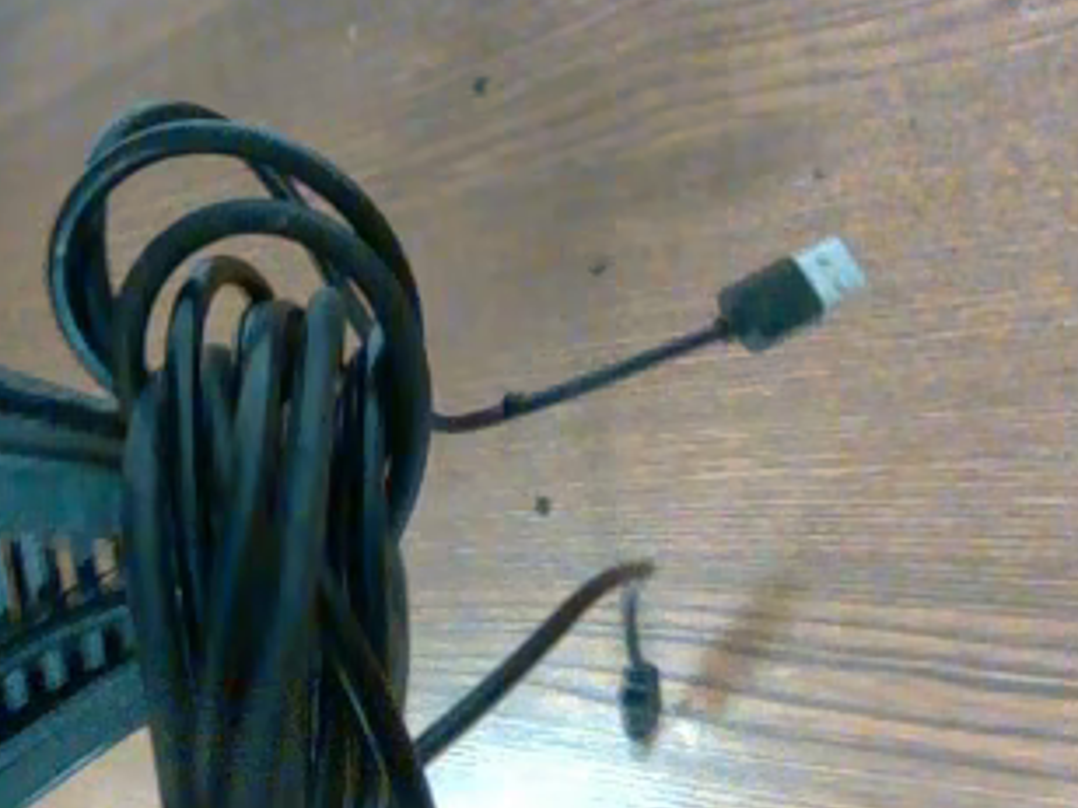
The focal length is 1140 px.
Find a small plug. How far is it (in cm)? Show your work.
Pixel: (792, 292)
Opposite edges: (725, 328), (851, 260)
Span in pixels = √((851 - 725)² + (328 - 260)²) = 143 px
Real span ≈ 3.6 cm
Distance from the camera = focal length × real span / span in pixels = 1140 × 3.6 / 143 = 28.7 cm
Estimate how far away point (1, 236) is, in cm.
58.9
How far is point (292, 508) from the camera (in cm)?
10.6
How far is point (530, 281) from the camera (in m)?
0.356
